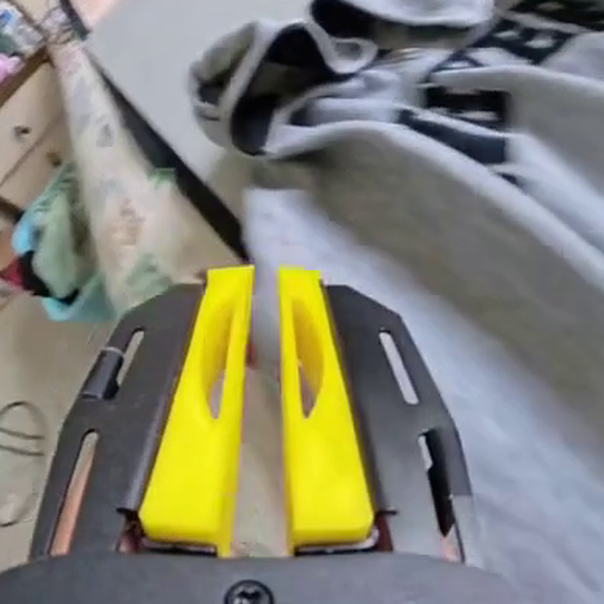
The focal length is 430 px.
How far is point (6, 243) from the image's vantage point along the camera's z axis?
4.682ft

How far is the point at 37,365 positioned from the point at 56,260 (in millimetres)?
621

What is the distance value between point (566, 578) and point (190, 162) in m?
0.445

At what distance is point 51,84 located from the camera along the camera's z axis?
1.213 m

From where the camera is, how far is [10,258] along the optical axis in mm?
1376

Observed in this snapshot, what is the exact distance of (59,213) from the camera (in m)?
0.832

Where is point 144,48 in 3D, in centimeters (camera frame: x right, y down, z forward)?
(-28.3, -46.1, 67.1)

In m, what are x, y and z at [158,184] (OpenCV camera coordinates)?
(-0.164, -0.133, 0.465)

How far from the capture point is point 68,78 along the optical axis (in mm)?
889

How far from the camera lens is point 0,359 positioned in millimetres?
1379

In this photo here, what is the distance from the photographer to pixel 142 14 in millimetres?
800

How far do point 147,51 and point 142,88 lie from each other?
0.147m

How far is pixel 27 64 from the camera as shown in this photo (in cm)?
115.1

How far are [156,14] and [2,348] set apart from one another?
1.335 metres

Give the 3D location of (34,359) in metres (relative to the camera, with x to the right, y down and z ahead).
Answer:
(-0.886, 0.209, 1.275)

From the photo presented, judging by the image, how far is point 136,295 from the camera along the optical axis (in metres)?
0.409
